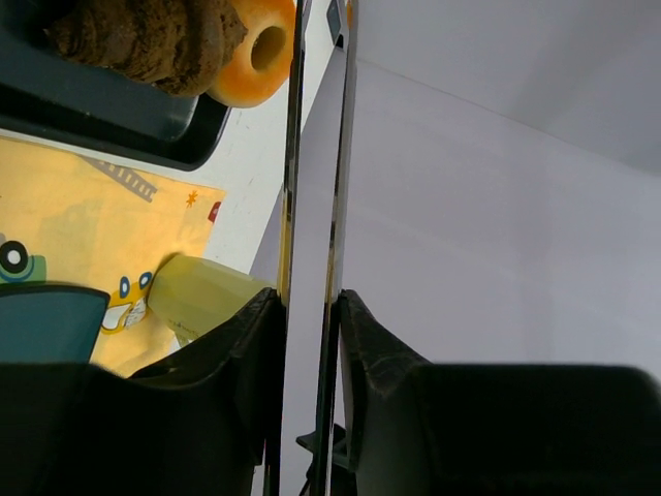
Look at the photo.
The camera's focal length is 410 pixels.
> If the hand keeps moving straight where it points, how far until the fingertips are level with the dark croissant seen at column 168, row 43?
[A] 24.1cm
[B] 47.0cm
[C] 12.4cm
[C] 12.4cm
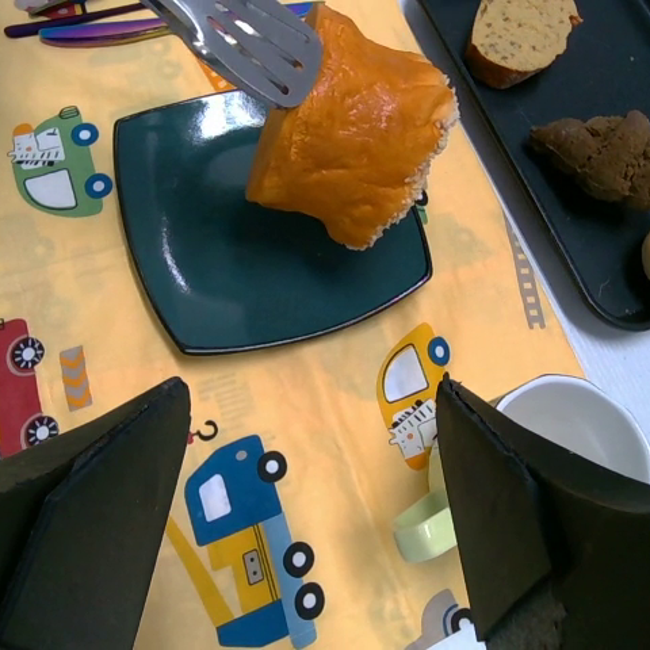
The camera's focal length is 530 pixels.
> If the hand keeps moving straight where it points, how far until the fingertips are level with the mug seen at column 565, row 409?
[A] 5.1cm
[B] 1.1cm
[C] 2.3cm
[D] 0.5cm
[A] 5.1cm
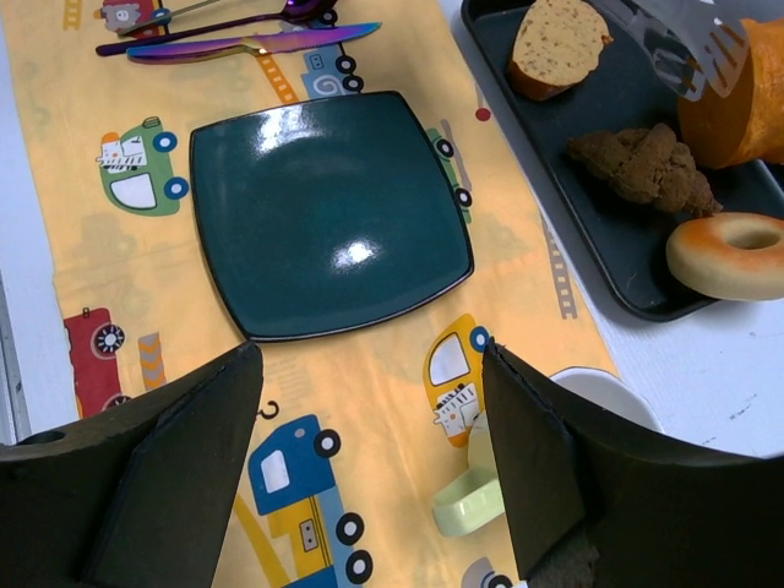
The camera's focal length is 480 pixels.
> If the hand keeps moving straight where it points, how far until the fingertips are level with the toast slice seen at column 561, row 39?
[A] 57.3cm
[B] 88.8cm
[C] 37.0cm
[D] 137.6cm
[C] 37.0cm
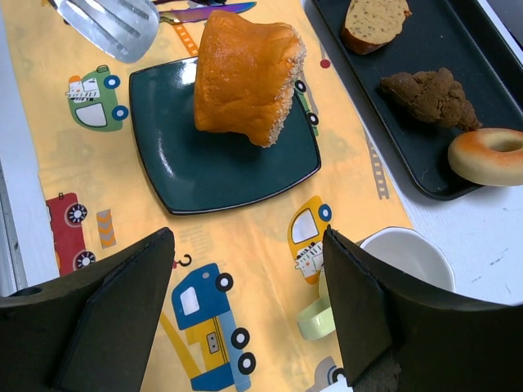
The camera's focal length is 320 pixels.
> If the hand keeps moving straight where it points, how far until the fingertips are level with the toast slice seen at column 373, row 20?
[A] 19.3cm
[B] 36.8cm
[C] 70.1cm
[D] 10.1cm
[B] 36.8cm
